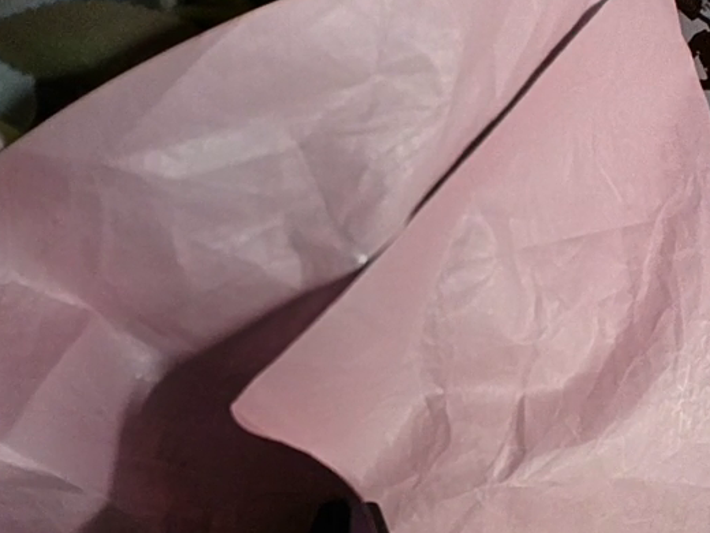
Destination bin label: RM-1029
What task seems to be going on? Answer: Possibly handling or folding a thin sheet
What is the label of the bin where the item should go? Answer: RM-1029
Looking at this photo, what's the depth of the crinkled pink paper at (509, 354)? Reply in plain English. Answer: It's roughly 105 millimetres from the lens.
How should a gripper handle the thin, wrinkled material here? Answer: Pinch it gently near an edge and move slowly so it doesn't tear or crease more.
For the log: distance between point (328, 275) and point (526, 416)? Reply in plain English. Answer: Somewhere around 63 millimetres.
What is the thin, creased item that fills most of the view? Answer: It looks like pink paper, possibly wrapping or tissue paper.
